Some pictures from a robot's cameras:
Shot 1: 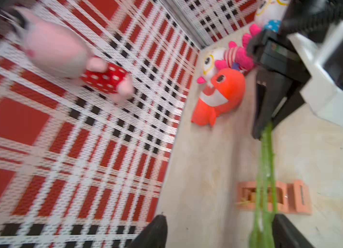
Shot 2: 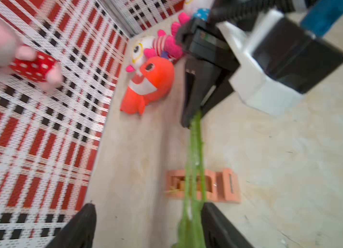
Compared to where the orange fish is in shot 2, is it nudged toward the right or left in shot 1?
right

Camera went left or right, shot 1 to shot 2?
right

